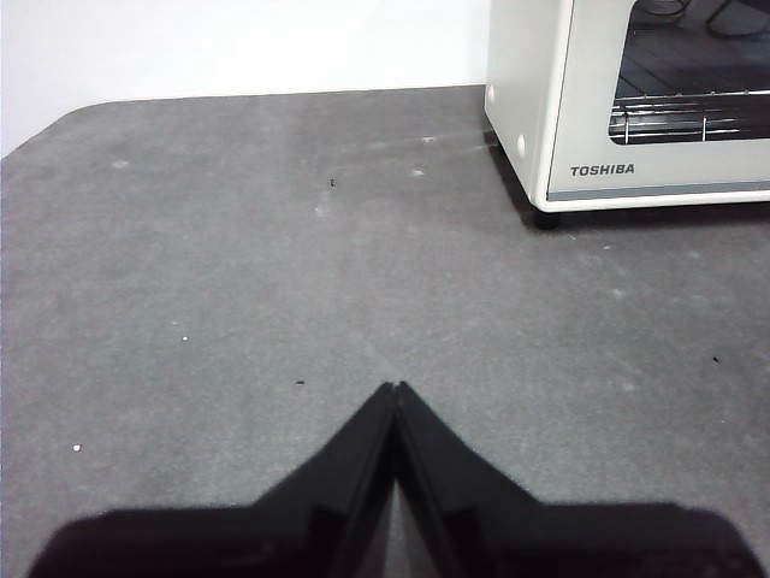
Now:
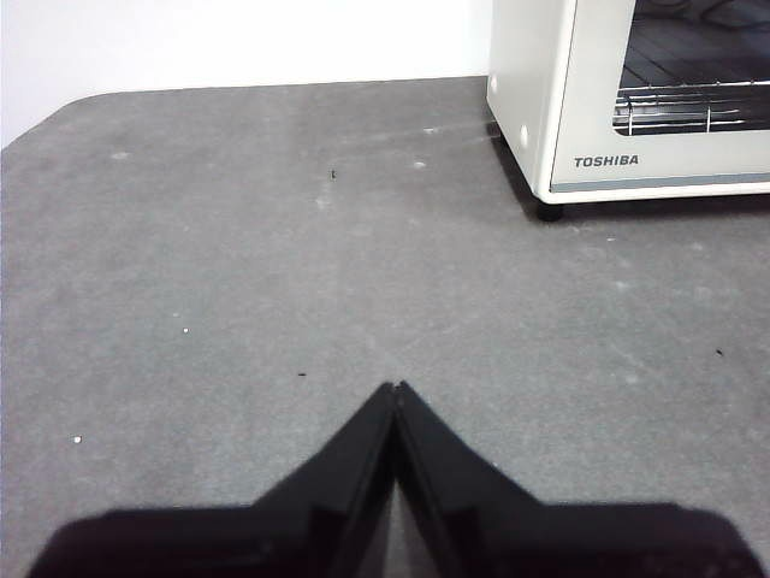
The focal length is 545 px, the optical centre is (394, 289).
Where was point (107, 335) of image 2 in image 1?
[107, 343]
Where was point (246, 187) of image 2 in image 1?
[245, 195]
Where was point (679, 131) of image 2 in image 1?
[675, 140]
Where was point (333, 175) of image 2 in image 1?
[332, 183]
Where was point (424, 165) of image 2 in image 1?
[422, 174]
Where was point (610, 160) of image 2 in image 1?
[606, 169]
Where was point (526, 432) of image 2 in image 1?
[524, 440]
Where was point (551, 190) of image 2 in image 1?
[548, 199]
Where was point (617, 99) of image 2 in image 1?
[613, 108]
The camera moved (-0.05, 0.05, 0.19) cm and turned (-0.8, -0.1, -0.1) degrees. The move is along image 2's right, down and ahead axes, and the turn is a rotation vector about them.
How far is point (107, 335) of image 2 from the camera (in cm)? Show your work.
Same point in image 1: (107, 343)
Lens distortion: small
With the camera's turn undone = (107, 343) rotated by (0.8, 0.1, 0.1) degrees = (108, 335)
Disparity in x = 108 - 107 = 1 px, too small to triangulate
Depth by eye ≈ 30.9 cm
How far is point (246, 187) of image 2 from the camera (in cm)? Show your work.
Same point in image 1: (245, 195)
Lens distortion: small
With the camera's turn undone = (245, 195) rotated by (0.8, 0.1, 0.1) degrees = (246, 187)
Disparity in x = 246 - 246 = 0 px, too small to triangulate
Depth by eye ≈ 45.8 cm
